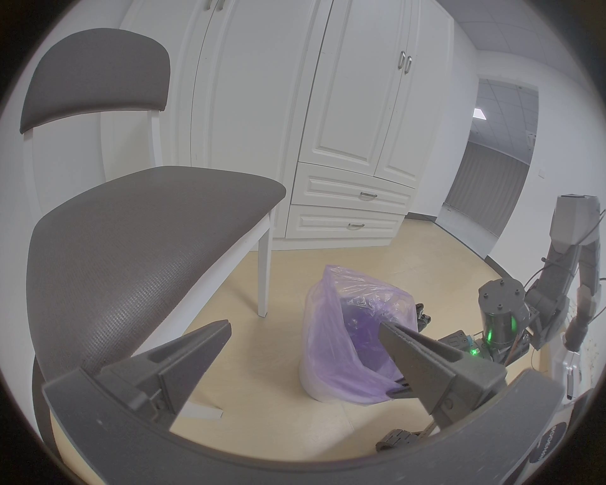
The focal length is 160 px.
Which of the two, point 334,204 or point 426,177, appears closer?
point 334,204

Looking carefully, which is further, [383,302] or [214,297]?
[214,297]

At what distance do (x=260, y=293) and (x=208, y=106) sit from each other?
62.5 centimetres

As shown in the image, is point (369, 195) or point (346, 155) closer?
point (346, 155)

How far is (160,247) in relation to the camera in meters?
0.096

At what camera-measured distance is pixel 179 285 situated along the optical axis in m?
0.091

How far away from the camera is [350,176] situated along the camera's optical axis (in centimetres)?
70.1

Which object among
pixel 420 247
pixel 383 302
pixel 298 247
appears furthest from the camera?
pixel 420 247

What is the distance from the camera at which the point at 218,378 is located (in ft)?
1.067

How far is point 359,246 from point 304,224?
43.7 centimetres

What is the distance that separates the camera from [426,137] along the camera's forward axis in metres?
0.676

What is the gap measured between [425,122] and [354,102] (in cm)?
47.0

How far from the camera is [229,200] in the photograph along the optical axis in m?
0.185

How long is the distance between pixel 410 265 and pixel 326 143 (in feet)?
2.977

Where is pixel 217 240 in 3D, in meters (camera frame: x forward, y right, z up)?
(0.130, -0.072, 0.003)

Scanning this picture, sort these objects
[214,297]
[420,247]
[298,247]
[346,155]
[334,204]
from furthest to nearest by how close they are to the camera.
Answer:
1. [420,247]
2. [298,247]
3. [334,204]
4. [346,155]
5. [214,297]

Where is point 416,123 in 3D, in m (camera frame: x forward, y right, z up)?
(0.615, 0.584, 0.616)

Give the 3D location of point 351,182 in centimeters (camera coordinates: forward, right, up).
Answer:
(71.9, 22.6, 28.2)

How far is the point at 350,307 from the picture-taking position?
340mm

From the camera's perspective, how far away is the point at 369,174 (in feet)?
2.371

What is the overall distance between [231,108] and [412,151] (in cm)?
88.1

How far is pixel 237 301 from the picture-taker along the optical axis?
0.553m

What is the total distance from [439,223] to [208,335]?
298.9 centimetres
